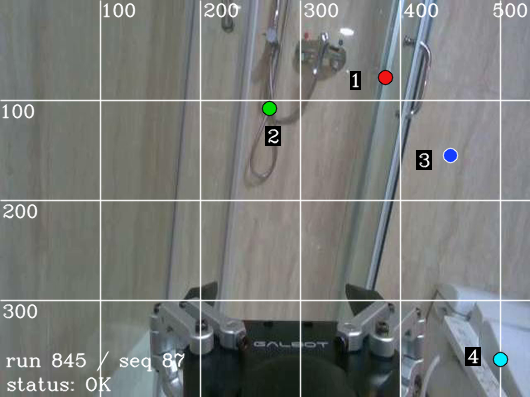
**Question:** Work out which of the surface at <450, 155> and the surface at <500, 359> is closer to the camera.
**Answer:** surface at <500, 359>

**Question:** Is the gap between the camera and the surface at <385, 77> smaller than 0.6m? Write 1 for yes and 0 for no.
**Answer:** 0

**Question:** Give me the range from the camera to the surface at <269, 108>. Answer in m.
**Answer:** 1.201

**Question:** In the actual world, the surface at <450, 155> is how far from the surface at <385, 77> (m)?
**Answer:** 0.388

